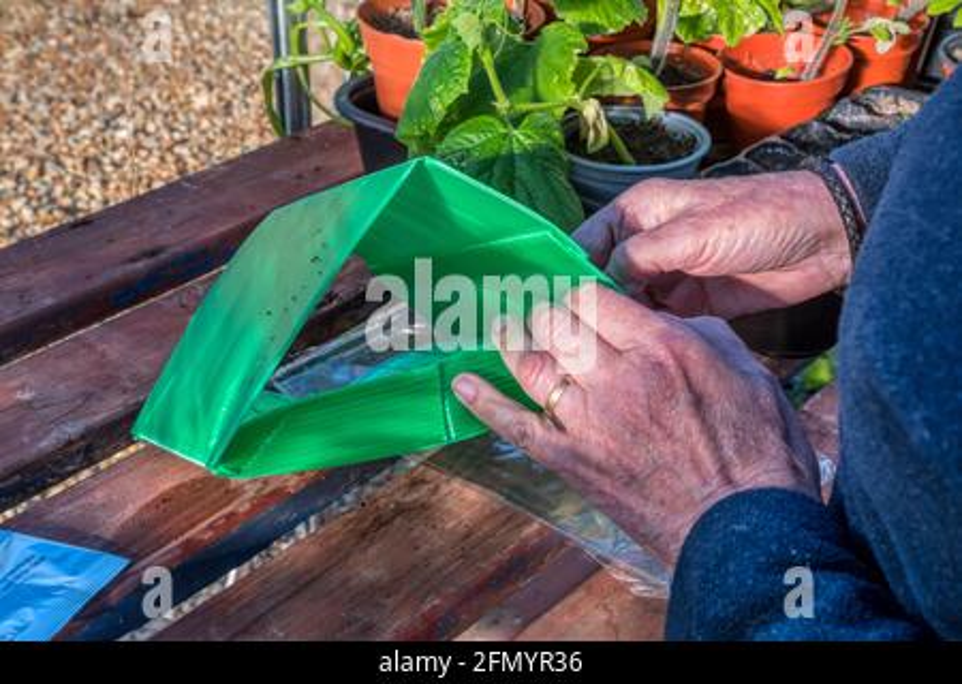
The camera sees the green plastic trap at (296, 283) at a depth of 34.9 inches.
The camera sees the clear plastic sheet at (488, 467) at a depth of 38.6 inches.
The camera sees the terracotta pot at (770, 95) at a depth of 52.8 inches.
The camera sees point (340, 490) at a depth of 37.7 inches.
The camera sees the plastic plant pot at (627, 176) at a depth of 45.6 inches.
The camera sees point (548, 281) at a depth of 37.3 inches.
